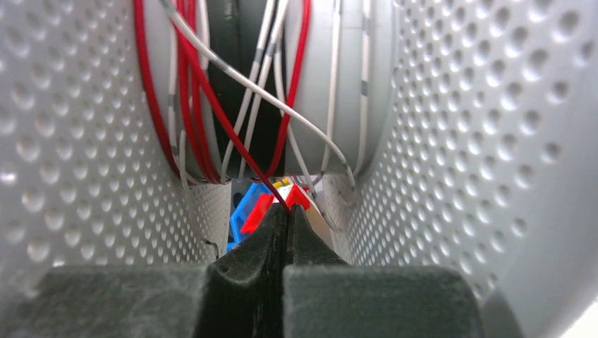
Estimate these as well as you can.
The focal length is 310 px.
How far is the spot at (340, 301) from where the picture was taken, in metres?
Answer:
0.031 metres.
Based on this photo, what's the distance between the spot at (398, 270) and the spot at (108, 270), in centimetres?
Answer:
3.2 centimetres.
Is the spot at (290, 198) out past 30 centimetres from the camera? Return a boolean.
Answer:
True
